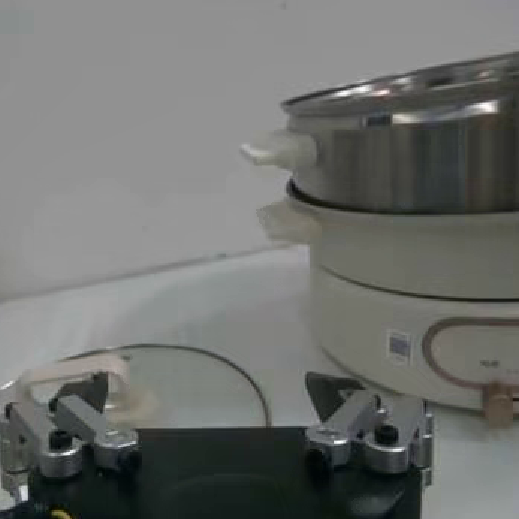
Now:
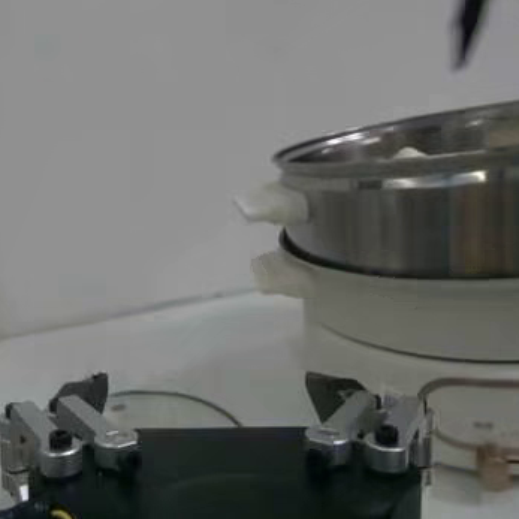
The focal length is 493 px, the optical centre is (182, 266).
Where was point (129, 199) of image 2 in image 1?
[132, 159]
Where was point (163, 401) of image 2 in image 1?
[168, 354]
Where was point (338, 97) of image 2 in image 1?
[345, 54]
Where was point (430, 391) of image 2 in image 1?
[436, 331]
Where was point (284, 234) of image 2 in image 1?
[292, 183]
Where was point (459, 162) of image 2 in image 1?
[471, 92]
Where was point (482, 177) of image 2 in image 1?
[494, 107]
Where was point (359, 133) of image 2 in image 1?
[368, 86]
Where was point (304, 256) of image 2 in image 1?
[311, 201]
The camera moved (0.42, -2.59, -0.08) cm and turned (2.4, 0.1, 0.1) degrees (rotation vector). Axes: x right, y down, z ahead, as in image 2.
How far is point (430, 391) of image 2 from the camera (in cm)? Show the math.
Match in image 1: (436, 331)
Lens distortion: small
Corrected for the turn = (436, 331) rotated by (-2.4, -0.1, -0.1) degrees = (437, 352)
Parallax in y = 352 - 391 = -39 px
Pixels from centre = 352 - 266 = 86 px
Depth = (focal length * move down - pixels from centre * move ahead) / parallax = (493 * (-2.59) - 86 * (-0.08)) / (-39) = (-1276.87 - (-6.88)) / (-39) = -1269.99 / (-39) = 32.6 cm
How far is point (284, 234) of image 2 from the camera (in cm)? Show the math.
Match in image 1: (292, 183)
Lens distortion: small
Corrected for the turn = (292, 183) rotated by (-2.4, -0.1, -0.1) degrees = (290, 204)
Parallax in y = 204 - 234 = -30 px
Pixels from centre = 204 - 266 = -62 px
Depth = (focal length * move down - pixels from centre * move ahead) / parallax = (493 * (-2.59) - (-62) * (-0.08)) / (-30) = (-1276.87 - 4.96) / (-30) = -1281.83 / (-30) = 42.7 cm
